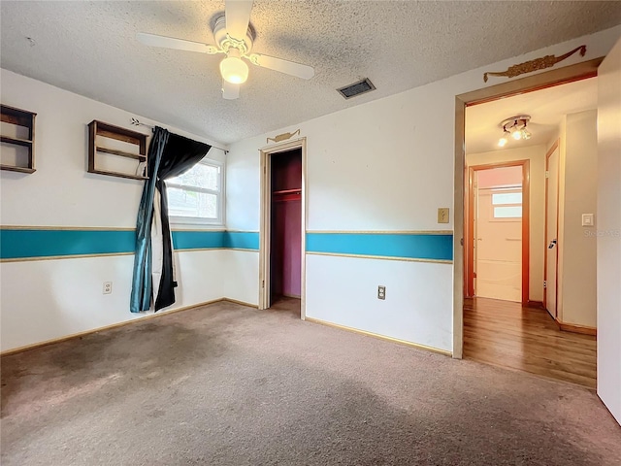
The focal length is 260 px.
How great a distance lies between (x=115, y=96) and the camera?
244cm

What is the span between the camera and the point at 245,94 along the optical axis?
2393 mm

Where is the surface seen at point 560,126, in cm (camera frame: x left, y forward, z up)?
(-285, 293, 121)

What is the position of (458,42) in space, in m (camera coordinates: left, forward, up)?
(-0.99, 1.71, 1.28)

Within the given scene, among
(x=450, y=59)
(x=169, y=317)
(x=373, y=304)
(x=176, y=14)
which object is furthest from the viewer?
(x=169, y=317)

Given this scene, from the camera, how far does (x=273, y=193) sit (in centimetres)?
398

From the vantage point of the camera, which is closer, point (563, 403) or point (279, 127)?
point (563, 403)

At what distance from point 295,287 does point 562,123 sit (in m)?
3.87

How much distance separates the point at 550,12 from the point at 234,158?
3.37 metres

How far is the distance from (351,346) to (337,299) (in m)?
0.56

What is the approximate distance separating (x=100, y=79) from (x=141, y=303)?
2.15m

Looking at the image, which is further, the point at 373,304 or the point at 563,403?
the point at 373,304

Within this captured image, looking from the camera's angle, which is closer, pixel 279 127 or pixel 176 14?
pixel 176 14

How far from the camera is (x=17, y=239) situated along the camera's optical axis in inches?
83.8

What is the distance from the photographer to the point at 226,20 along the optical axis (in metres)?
1.30

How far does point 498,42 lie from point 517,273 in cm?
350

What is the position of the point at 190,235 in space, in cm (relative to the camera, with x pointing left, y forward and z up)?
(157, 336, -3)

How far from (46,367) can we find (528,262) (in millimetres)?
5387

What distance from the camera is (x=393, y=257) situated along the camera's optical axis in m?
2.39

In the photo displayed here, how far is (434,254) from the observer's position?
7.14ft

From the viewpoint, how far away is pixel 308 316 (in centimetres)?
294

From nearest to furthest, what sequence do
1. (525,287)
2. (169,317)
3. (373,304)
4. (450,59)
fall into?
(450,59)
(373,304)
(169,317)
(525,287)

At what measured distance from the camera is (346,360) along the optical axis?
6.54ft
